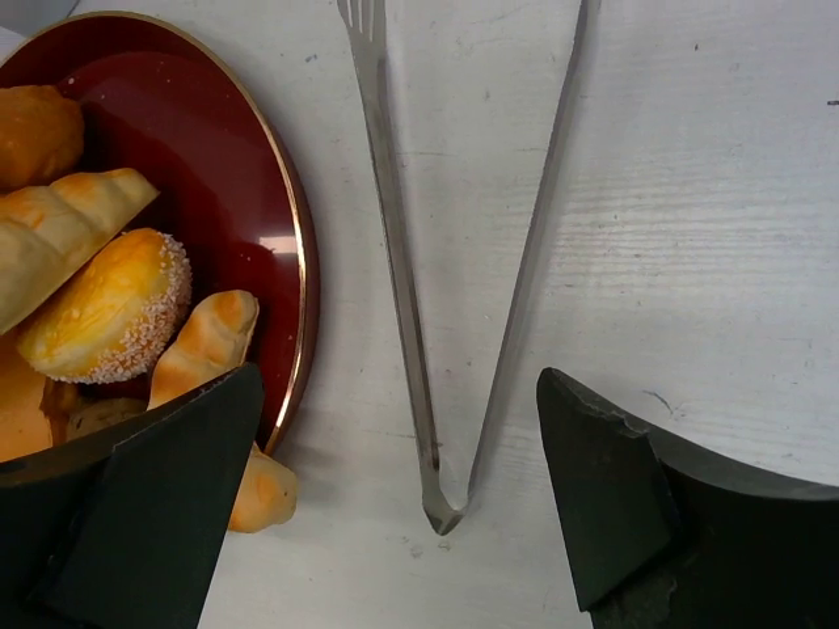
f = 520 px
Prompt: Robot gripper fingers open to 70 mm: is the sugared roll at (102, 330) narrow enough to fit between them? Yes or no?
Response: yes

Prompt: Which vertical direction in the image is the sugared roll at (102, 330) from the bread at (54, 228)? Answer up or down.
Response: down

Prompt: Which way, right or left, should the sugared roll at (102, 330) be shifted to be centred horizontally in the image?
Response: right

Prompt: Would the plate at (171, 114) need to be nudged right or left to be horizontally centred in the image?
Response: right

